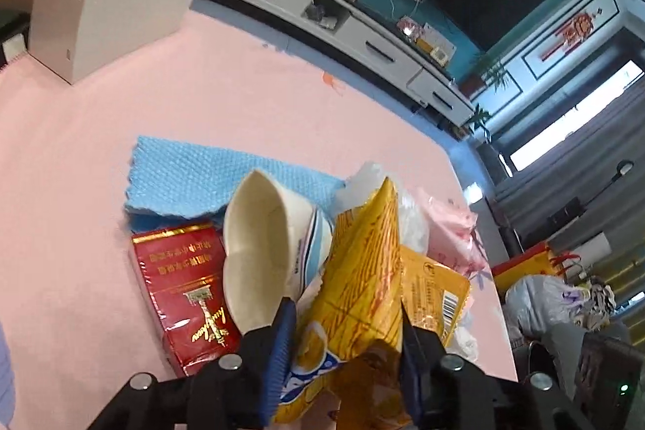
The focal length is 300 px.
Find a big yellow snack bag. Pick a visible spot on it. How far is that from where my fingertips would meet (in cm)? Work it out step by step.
Where the fingertips would meet: pixel (339, 309), depth ≈ 13.1 cm
Big yellow snack bag: pixel (355, 310), depth ≈ 9.4 cm
Ahead = object depth − fingertip depth = 9.4 − 13.1 = -3.7 cm
Right of the fingertips ≈ 0.5 cm
Down from the fingertips ≈ -0.9 cm
Straight-line distance = √(ahead² + right² + down²) = √((-3.7)² + 0.5² + (-0.9)²) = 3.8 cm
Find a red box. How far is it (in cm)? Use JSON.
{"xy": [179, 263], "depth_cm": 15.2}
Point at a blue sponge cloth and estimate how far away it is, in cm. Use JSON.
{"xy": [174, 178], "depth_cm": 19.0}
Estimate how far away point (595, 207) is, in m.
1.550
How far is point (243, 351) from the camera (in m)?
0.085
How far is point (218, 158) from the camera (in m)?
0.218
